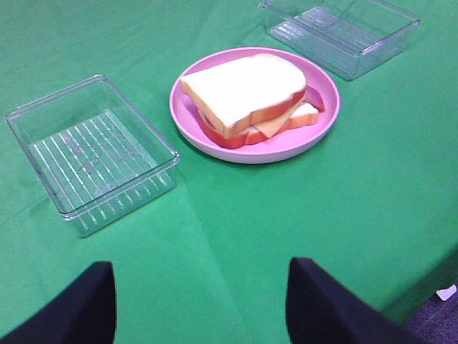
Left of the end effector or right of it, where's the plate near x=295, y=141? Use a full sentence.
Horizontally, the plate near x=295, y=141 is offset from the gripper to the right.
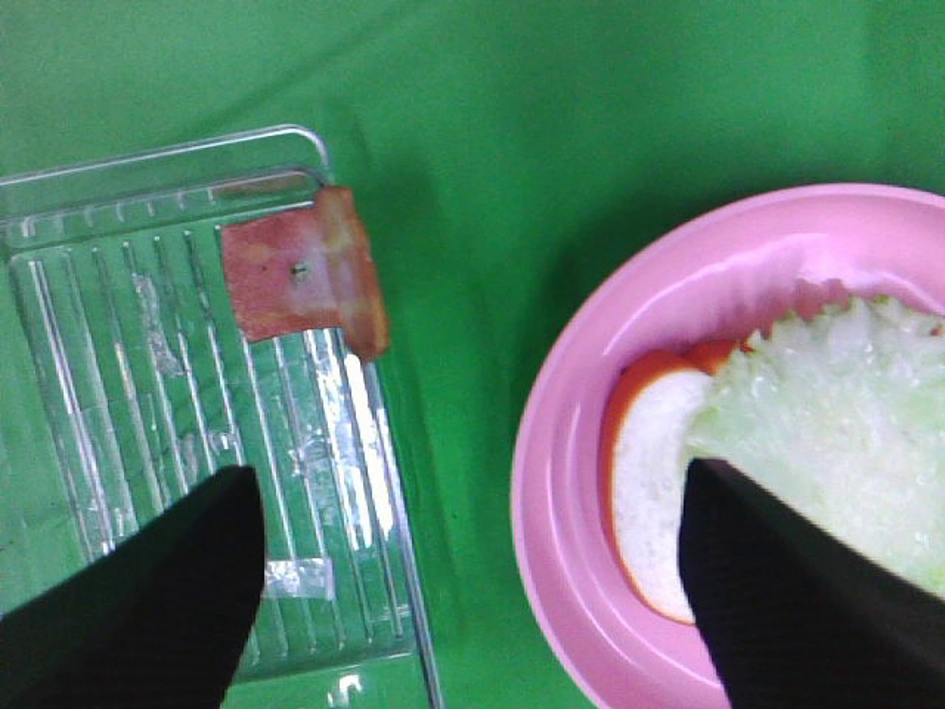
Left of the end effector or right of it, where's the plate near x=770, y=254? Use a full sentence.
Horizontally, the plate near x=770, y=254 is offset from the gripper to the right.
